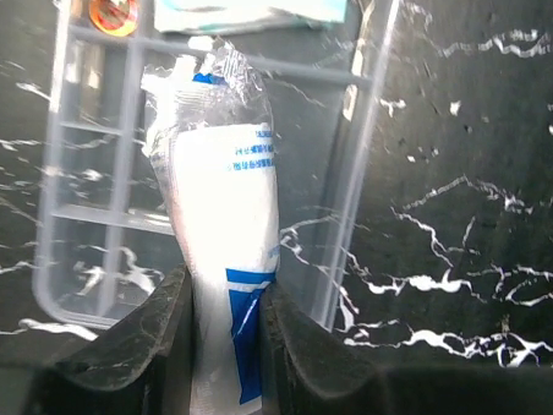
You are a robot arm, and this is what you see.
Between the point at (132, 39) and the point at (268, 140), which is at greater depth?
the point at (132, 39)

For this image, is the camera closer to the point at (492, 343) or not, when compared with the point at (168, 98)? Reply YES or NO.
NO

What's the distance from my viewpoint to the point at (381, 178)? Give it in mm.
approx. 267 mm

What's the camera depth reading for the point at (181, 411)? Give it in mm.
approx. 110 mm

